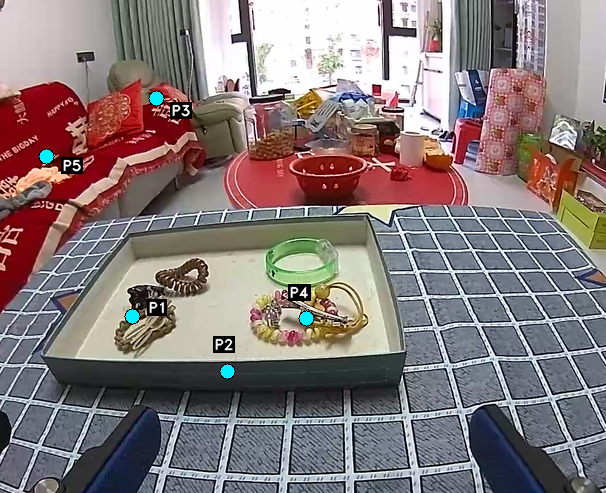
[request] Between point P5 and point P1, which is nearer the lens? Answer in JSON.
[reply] {"estimate": "point P1"}
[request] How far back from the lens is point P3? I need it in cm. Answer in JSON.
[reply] {"estimate_cm": 241}
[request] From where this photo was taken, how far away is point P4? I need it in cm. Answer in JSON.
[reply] {"estimate_cm": 30}
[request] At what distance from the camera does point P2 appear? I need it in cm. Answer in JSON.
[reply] {"estimate_cm": 23}
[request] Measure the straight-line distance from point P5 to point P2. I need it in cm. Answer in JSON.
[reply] {"estimate_cm": 193}
